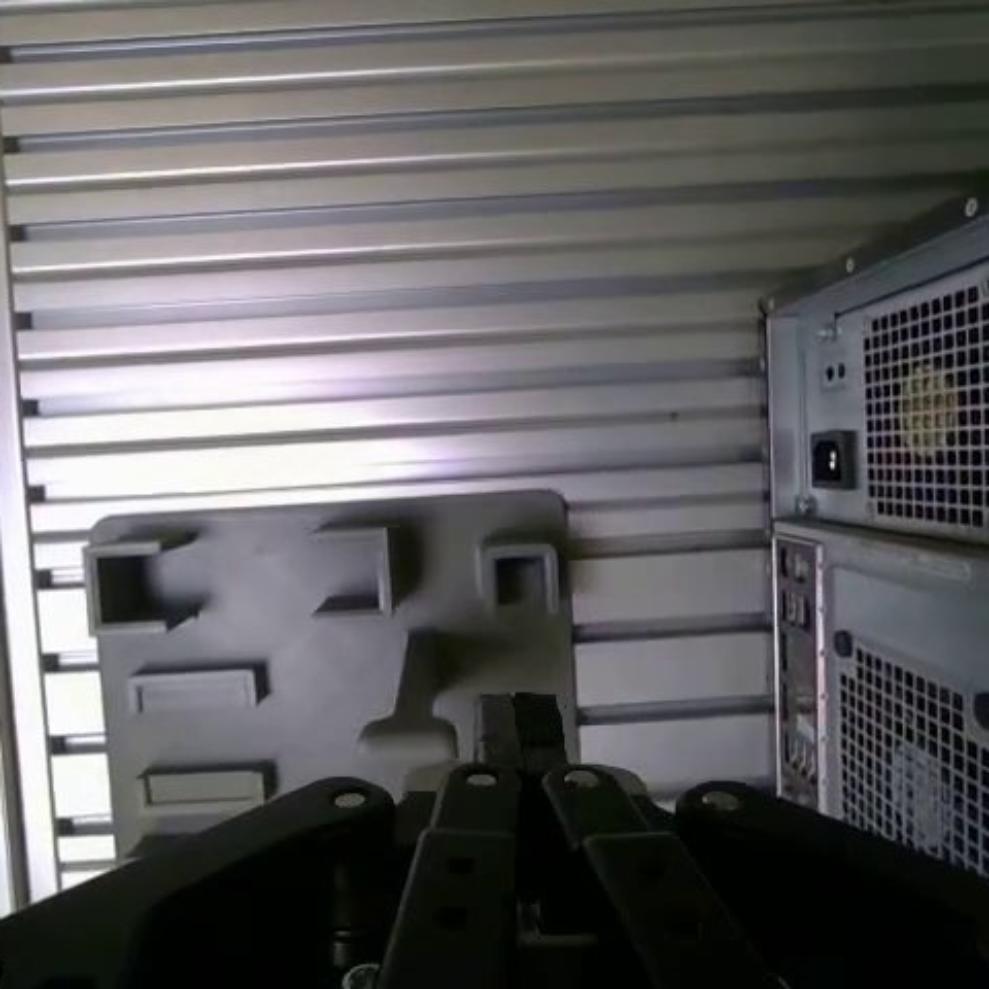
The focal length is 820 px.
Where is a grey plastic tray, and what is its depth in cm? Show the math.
Pixel: (287, 648)
Opposite edges: (103, 687), (572, 658)
Size in the image = √((572 - 103)² + (687 - 658)²) = 470 px
Physical size ≈ 21.6 cm
Depth = focal length · physical size / size in the image = 820 · 21.6 / 470 = 37.7 cm
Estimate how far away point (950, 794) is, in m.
0.244
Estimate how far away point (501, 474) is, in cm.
37.3
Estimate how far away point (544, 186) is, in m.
0.365
